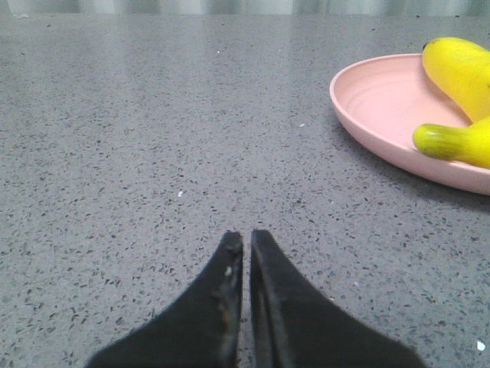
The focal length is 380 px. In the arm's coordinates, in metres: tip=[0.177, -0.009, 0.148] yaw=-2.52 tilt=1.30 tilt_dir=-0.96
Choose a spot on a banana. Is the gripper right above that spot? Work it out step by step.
Banana: at (463, 72)
Where the gripper would land: (237, 347)
Offset right in the image ~ 0.158 m
Offset up in the image ~ 0.187 m
Image right, in the arm's axes = (cos(yaw), sin(yaw)) = (cos(-2.52), sin(-2.52)) = (-0.813, -0.582)
Image up, in the arm's axes = (-sin(yaw), cos(yaw)) = (0.582, -0.813)
Move = offset right * image right + offset up * image up = 0.158 * (-0.813, -0.582) + 0.187 * (0.582, -0.813) = (-0.020, -0.244) m
Goal = tip + move = (0.177, -0.009) + (-0.020, -0.244) = (0.157, -0.253) m
Length of the move = sqrt((-0.020)**2 + (-0.244)**2) = 0.245 m
Lined up (within 0.02 m)? 0.245 >= 0.02, so no
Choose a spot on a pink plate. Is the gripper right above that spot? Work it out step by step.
Pink plate: at (376, 115)
Where the gripper would land: (237, 347)
Offset right in the image ~ 0.105 m
Offset up in the image ~ 0.188 m
Image right, in the arm's axes = (cos(yaw), sin(yaw)) = (cos(-2.52), sin(-2.52)) = (-0.813, -0.582)
Image up, in the arm's axes = (-sin(yaw), cos(yaw)) = (0.582, -0.813)
Move = offset right * image right + offset up * image up = 0.105 * (-0.813, -0.582) + 0.188 * (0.582, -0.813) = (0.024, -0.214) m
Goal = tip + move = (0.177, -0.009) + (0.024, -0.214) = (0.201, -0.223) m
Length of the move = sqrt(0.024**2 + (-0.214)**2) = 0.215 m
Lined up (within 0.02 m)? 0.215 >= 0.02, so no
